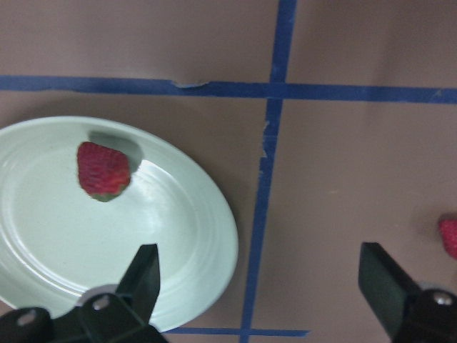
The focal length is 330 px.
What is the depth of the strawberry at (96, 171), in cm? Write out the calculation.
Real size ≈ 3.1 cm
Endpoints: (78, 166), (129, 182)
Size in the image = √((129 - 78)² + (182 - 166)²) = 53 px
Distance = focal length × real size / size in the image = 330 × 3.1 / 53 = 19.3 cm
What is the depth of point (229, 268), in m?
0.247
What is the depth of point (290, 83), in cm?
20.1
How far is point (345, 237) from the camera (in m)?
0.262
